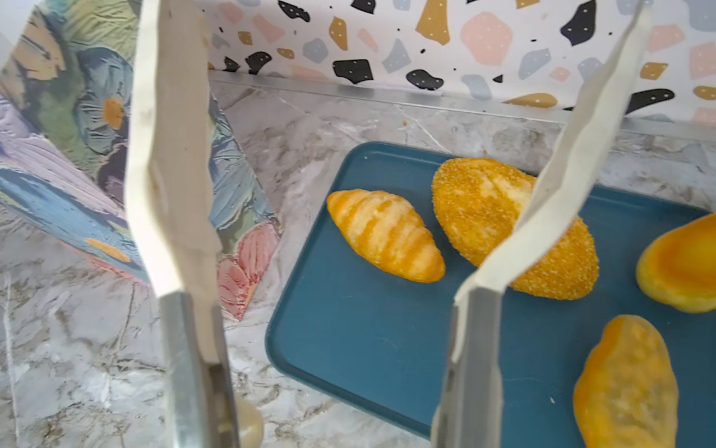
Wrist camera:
<question>How far back from the lens is the teal tray near [363, 344], in mm?</question>
<answer>approx. 343 mm</answer>
<question>How far back from the lens is the long roll near [629, 420], in mm?</question>
<answer>approx. 259 mm</answer>
<question>Check whether the distance from the camera to point [439, 158] is below 200 mm. Reply YES or NO.</question>
<answer>NO</answer>
<question>Estimate how far from the lens the striped croissant near [383, 234] is. In mm, please.</question>
<answer>approx. 350 mm</answer>
<question>For point [497, 109] and the round bun near [714, 260], whose distance to the camera is larger?</question>
<answer>point [497, 109]</answer>
<question>Which is nearer to us in this shot, point [239, 26] or the speckled loaf near [562, 268]?</question>
<answer>the speckled loaf near [562, 268]</answer>
